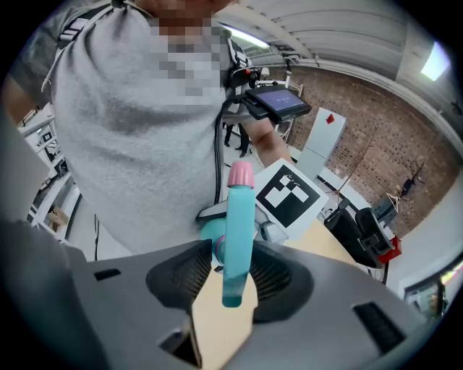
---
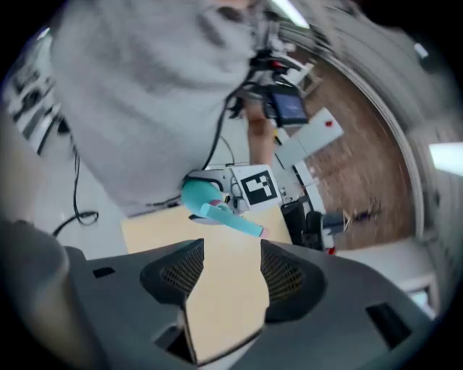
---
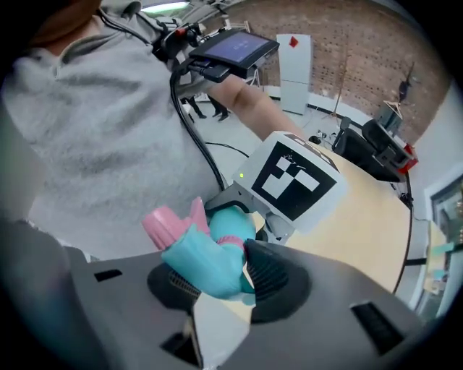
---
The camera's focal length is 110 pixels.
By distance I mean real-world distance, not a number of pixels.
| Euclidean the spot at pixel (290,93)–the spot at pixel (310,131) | 82cm |
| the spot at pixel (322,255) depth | 35cm |
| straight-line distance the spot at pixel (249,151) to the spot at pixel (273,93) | 192cm |
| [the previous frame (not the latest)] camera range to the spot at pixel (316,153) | 219cm |
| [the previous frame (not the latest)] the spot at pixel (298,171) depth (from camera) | 265cm |
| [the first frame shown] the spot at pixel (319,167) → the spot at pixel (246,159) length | 166cm |
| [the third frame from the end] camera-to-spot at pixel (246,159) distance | 266cm |
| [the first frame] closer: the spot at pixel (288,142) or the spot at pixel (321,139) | the spot at pixel (321,139) |
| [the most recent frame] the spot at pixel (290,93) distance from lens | 153cm |
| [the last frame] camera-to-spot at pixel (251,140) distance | 187cm |
